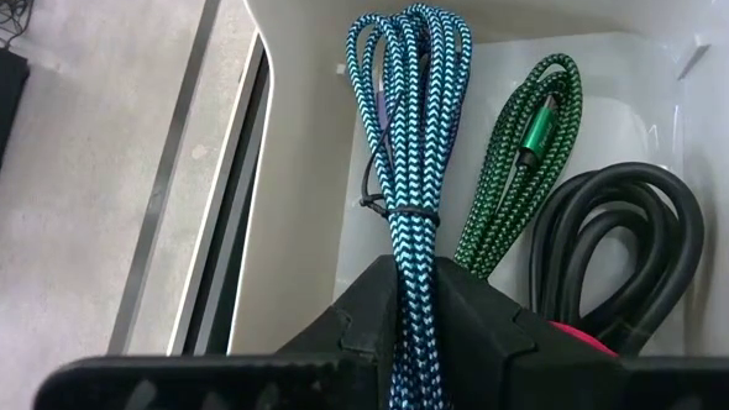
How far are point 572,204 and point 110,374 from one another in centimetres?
12.9

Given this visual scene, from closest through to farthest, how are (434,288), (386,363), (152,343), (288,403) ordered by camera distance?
1. (288,403)
2. (386,363)
3. (434,288)
4. (152,343)

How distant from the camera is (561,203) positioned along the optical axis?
0.433 ft

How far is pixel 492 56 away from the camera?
0.164 m

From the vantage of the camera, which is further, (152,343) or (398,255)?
(152,343)

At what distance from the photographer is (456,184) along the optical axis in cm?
15.9

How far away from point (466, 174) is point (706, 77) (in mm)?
84

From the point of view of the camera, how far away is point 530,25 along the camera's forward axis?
0.507 feet

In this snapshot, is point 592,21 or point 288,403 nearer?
point 288,403

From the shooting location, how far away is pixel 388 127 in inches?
4.47

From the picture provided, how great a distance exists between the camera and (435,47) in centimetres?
11.2

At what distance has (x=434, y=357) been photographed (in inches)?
3.50

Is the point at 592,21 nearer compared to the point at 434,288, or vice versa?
the point at 434,288

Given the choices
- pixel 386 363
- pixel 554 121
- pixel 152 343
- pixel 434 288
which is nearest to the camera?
pixel 386 363

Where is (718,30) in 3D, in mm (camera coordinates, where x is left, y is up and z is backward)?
(-112, 55, -121)

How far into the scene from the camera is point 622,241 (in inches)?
5.31

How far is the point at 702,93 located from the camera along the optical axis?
12.6 centimetres

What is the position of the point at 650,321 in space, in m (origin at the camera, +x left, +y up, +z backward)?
(-0.084, -0.034, -0.113)

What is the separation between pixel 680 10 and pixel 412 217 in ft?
0.397

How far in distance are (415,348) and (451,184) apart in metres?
0.084

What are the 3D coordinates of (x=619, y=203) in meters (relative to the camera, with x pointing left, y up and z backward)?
(-0.087, 0.001, -0.132)

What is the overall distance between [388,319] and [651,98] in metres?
0.132

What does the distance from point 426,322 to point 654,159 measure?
4.20 inches
